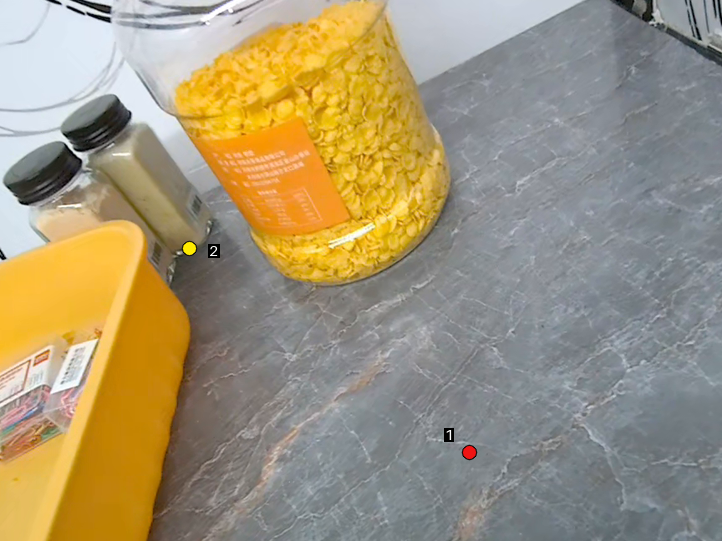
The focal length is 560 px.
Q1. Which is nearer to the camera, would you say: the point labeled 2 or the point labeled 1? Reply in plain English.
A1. Of the point labeled 2 and the point labeled 1, the shallower in depth is the point labeled 1.

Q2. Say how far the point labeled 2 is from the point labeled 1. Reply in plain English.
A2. Measured in 3D, the distance from the point labeled 2 to the point labeled 1 is 29.4 cm.

